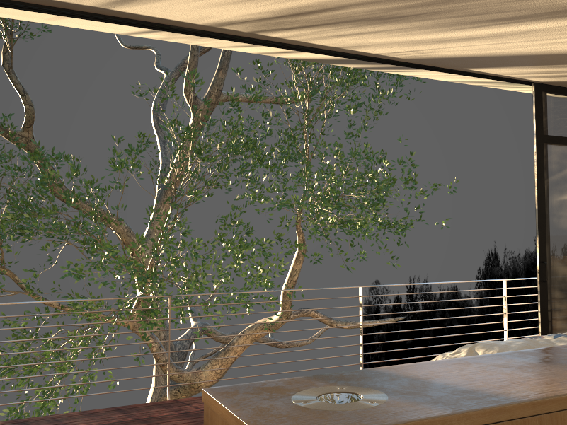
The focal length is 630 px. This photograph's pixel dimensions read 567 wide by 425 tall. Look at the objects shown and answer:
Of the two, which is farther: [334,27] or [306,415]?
[334,27]

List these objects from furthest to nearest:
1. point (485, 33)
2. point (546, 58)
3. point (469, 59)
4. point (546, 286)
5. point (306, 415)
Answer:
point (546, 286) > point (469, 59) > point (546, 58) > point (485, 33) > point (306, 415)

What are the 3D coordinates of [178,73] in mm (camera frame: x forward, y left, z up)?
(15243, 2482, 3323)

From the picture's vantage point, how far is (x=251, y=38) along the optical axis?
404 centimetres

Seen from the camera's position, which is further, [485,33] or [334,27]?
[334,27]

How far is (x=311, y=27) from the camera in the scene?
3.50m

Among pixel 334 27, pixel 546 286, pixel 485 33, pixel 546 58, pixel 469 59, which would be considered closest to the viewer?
pixel 485 33

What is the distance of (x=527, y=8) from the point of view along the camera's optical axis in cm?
263

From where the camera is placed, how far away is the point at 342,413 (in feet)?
2.73

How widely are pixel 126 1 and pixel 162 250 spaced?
5512 millimetres

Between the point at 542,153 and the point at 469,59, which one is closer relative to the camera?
the point at 469,59

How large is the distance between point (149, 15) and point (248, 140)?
185 inches

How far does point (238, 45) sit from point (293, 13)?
4.43 ft

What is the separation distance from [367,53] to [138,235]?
3739 mm

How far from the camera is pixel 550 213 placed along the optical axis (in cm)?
498

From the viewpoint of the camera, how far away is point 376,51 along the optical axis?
4120 mm

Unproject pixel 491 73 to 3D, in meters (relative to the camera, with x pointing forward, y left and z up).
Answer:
(4.66, -1.60, 1.08)

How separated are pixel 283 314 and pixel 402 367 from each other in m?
10.3

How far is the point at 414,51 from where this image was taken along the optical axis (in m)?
3.99

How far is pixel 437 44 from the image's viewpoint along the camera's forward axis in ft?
12.0

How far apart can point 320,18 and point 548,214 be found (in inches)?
112

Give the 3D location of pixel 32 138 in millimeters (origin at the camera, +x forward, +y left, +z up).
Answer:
(11238, 4261, 1270)

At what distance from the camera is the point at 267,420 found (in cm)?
81
